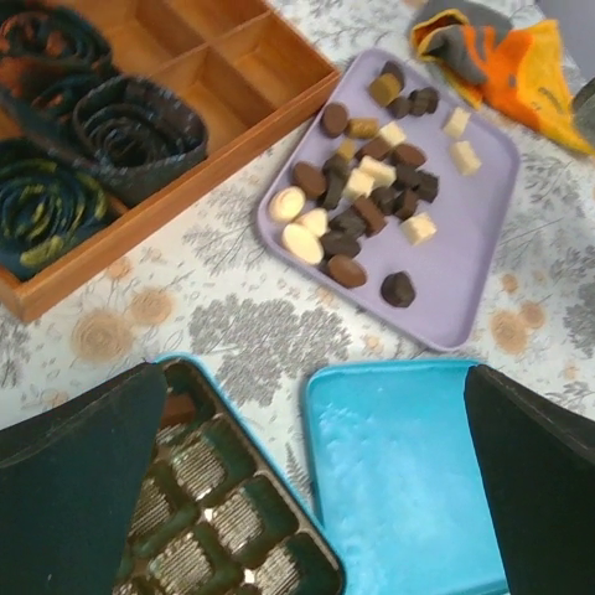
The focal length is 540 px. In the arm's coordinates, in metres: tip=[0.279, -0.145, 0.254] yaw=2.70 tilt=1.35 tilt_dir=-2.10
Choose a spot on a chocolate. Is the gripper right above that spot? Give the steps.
Chocolate: pixel (347, 272)
Where the gripper would land: (190, 474)
Offset right in the image: about 0.114 m
Offset up in the image: about 0.171 m
Image right, in the arm's axes = (cos(yaw), sin(yaw)) = (cos(2.70), sin(2.70)) = (-0.904, 0.427)
Image up, in the arm's axes = (-sin(yaw), cos(yaw)) = (-0.427, -0.904)
Move = offset right * image right + offset up * image up = 0.114 * (-0.904, 0.427) + 0.171 * (-0.427, -0.904) = (-0.176, -0.106) m
Goal = tip + move = (0.279, -0.145) + (-0.176, -0.106) = (0.103, -0.251) m
Distance to move = sqrt((-0.176)^2 + (-0.106)^2) = 0.205 m
Lined up (within 0.02 m)? 0.205 >= 0.02, so no
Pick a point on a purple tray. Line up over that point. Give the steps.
Purple tray: pixel (445, 263)
Where the gripper would land: (190, 474)
Offset right in the image: about 0.226 m
Offset up in the image: about 0.213 m
Image right, in the arm's axes = (cos(yaw), sin(yaw)) = (cos(2.70), sin(2.70)) = (-0.904, 0.427)
Image up, in the arm's axes = (-sin(yaw), cos(yaw)) = (-0.427, -0.904)
Move = offset right * image right + offset up * image up = 0.226 * (-0.904, 0.427) + 0.213 * (-0.427, -0.904) = (-0.295, -0.096) m
Goal = tip + move = (0.279, -0.145) + (-0.295, -0.096) = (-0.016, -0.241) m
Distance to move = sqrt((-0.295)^2 + (-0.096)^2) = 0.310 m
Lined up before moving (within 0.02 m)? 0.310 >= 0.02, so no
